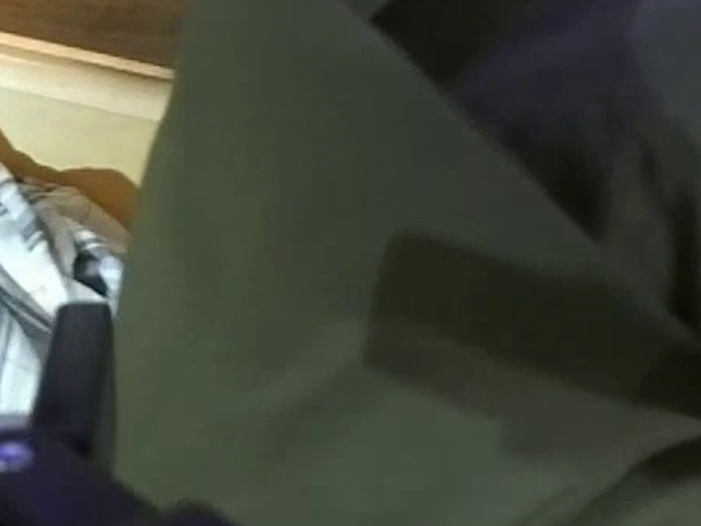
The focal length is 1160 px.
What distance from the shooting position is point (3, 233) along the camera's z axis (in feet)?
2.022

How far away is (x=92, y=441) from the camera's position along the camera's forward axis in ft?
0.409

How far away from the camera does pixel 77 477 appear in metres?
0.111

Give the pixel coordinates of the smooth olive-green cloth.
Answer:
(572, 251)

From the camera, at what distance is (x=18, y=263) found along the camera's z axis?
2.016 ft

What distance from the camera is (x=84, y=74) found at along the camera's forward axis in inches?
26.81
